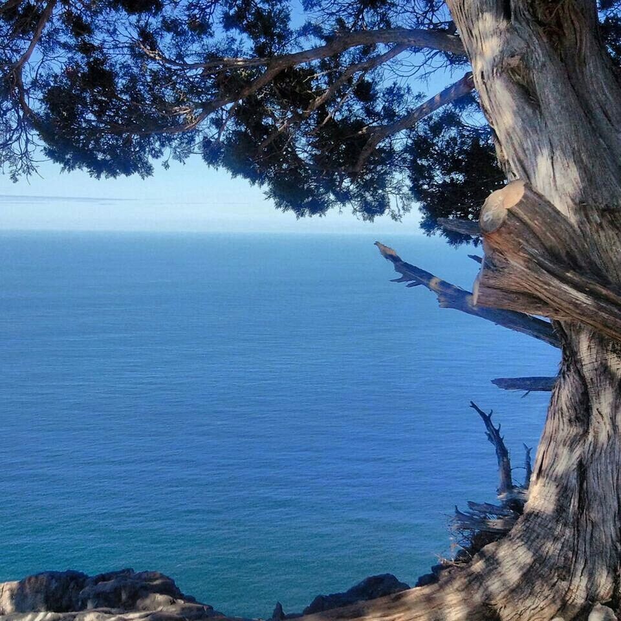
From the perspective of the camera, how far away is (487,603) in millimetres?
2389

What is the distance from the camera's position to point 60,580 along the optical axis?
10.9 feet

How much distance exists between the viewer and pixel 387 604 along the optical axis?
2.58 metres

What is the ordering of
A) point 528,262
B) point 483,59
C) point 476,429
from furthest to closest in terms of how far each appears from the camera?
point 476,429 → point 483,59 → point 528,262

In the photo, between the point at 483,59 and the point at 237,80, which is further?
the point at 237,80

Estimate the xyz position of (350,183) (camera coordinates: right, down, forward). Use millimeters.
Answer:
(283, -904, 5059)

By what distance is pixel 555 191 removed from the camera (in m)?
2.31

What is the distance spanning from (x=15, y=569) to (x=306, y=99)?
7.47 m

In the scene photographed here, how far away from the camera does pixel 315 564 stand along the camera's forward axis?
900 cm

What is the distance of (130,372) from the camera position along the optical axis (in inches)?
729

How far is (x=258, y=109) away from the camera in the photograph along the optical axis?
468cm

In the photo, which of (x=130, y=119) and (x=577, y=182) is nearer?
(x=577, y=182)

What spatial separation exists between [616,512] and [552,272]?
86cm

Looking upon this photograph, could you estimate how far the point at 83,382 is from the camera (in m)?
16.9

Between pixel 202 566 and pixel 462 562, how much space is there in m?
6.98

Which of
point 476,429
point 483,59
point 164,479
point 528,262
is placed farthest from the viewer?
point 476,429

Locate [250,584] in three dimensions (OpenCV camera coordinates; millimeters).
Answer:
(-737, 3337, 8664)

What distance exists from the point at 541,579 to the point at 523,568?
66 mm

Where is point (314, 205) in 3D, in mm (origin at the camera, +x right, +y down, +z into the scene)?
(30, -762, 5156)

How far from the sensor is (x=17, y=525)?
35.1ft

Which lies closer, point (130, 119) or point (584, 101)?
point (584, 101)

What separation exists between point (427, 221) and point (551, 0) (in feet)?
8.88

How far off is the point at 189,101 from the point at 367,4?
130 cm
